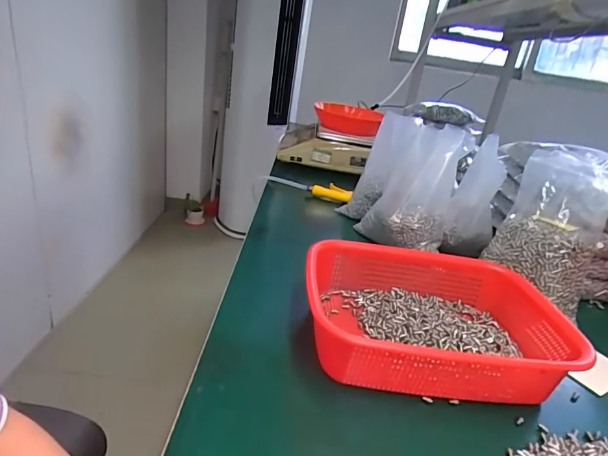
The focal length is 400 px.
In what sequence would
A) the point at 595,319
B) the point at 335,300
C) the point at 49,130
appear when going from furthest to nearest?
the point at 49,130 > the point at 595,319 > the point at 335,300

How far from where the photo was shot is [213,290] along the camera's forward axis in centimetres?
195.5

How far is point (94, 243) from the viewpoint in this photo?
4.716ft

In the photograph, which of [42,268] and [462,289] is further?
[42,268]

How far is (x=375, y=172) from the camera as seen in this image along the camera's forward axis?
2.532 feet

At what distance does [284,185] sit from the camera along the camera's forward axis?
0.98 metres

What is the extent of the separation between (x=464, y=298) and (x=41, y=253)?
1429 mm

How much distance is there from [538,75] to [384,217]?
2.25 meters

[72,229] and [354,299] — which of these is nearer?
[354,299]

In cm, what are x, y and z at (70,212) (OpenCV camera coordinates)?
(-80.8, -5.3, 138.9)

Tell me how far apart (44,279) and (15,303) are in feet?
0.40

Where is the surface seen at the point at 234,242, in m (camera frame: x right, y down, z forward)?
(-0.423, 0.089, 2.453)

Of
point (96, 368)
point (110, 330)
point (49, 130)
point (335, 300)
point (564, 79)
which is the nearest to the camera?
point (335, 300)

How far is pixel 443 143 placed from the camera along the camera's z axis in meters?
0.62

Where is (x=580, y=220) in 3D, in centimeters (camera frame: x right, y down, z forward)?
(38.7, -1.0, 56.1)

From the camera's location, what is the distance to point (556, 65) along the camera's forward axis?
234.6 cm

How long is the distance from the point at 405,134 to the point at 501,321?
1.085 feet

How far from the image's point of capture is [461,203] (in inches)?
26.15

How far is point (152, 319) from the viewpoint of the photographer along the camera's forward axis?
1.72 metres

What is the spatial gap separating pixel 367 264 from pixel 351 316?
8.3cm

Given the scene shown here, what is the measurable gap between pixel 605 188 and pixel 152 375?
1493mm

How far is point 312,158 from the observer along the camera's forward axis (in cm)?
106.9

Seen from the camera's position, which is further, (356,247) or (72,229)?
(72,229)
